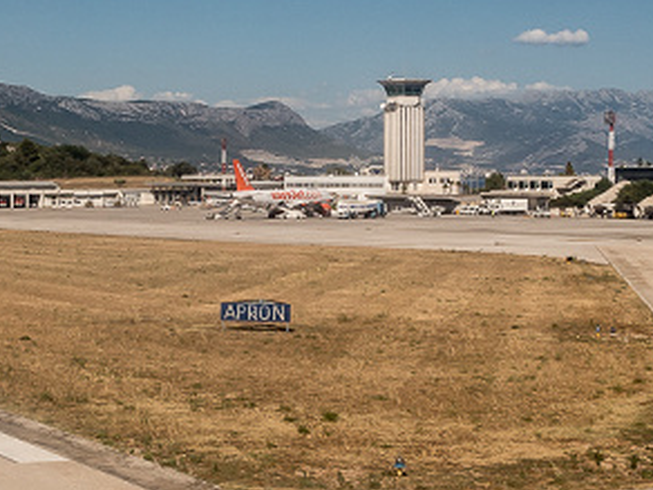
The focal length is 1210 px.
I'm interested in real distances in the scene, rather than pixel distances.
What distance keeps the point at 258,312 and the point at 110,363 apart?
356 inches

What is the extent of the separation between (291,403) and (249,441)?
4737 millimetres

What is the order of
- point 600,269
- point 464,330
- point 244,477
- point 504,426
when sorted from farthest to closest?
point 600,269 → point 464,330 → point 504,426 → point 244,477

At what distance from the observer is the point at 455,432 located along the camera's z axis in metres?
28.2

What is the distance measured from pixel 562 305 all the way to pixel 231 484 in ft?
109

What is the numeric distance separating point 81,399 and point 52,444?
529 cm

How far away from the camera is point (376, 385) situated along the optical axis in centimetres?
3377

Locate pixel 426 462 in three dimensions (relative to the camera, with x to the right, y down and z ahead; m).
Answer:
(1.99, 4.42, 25.15)

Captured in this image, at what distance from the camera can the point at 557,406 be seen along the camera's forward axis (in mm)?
31926

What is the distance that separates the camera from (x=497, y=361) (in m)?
38.7

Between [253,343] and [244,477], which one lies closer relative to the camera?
[244,477]

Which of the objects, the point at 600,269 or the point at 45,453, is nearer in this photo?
the point at 45,453

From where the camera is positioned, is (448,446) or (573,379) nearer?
(448,446)

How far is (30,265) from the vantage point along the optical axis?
70757 millimetres

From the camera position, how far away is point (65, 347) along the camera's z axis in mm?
38827

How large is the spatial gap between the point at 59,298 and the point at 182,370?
19.7 meters

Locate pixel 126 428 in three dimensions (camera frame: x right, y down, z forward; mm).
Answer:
(-4460, 4109, 26760)

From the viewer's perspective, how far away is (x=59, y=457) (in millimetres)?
23296

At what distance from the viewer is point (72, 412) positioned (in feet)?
92.3

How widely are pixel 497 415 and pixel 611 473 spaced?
18.6ft

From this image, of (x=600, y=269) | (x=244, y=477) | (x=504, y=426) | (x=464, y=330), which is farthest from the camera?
(x=600, y=269)

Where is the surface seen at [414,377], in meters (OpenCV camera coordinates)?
(2.49, 3.79, 35.41)

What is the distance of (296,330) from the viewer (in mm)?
44695
